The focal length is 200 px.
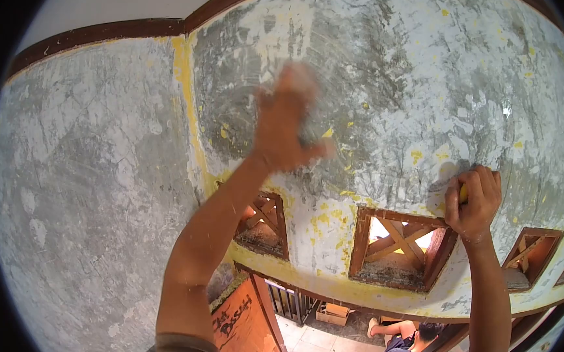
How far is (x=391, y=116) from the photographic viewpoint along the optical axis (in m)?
0.24

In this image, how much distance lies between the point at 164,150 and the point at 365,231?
473mm

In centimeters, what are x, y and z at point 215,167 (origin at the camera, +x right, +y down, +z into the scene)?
(-16.9, -2.3, 49.4)

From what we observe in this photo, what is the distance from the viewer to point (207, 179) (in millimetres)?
533

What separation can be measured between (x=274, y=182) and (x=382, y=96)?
261 millimetres

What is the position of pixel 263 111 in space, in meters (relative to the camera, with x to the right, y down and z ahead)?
(-0.035, -0.115, 0.345)

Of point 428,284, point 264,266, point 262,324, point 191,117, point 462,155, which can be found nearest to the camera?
point 462,155

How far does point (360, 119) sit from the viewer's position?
0.888ft

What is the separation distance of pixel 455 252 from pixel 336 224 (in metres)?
0.25

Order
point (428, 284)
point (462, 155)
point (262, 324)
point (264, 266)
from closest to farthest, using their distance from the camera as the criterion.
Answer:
point (462, 155), point (428, 284), point (264, 266), point (262, 324)

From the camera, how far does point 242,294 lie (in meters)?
0.60

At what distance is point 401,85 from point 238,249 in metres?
0.60

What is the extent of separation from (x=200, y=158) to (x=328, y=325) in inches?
105.22

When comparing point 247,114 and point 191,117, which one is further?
point 191,117

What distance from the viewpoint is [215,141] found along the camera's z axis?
459mm

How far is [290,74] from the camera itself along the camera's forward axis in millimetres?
301

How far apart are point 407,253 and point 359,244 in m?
0.12

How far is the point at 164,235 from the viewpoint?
42.8cm

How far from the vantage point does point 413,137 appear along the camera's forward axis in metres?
0.23

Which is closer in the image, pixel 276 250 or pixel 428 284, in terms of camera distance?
pixel 428 284

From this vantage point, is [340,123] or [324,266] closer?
[340,123]

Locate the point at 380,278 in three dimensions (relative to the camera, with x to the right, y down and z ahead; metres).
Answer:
(0.218, 0.230, 0.365)

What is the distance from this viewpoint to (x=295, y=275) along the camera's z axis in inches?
19.43
